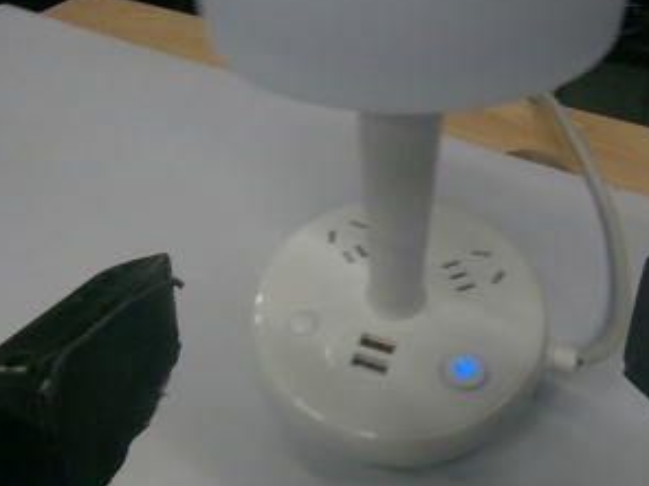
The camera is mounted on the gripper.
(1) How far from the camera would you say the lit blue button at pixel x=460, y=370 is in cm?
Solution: 16.6 cm
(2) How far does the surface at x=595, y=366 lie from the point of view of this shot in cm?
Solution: 19.2 cm
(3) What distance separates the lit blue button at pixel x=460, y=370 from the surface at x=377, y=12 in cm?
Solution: 12.9 cm
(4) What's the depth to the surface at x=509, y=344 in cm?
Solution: 17.1 cm
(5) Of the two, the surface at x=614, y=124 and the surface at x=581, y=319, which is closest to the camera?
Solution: the surface at x=581, y=319
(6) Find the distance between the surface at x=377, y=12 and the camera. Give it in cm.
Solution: 7.4 cm
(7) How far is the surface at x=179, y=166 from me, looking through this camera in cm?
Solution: 30.8 cm
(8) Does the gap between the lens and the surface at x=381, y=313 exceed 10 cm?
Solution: yes
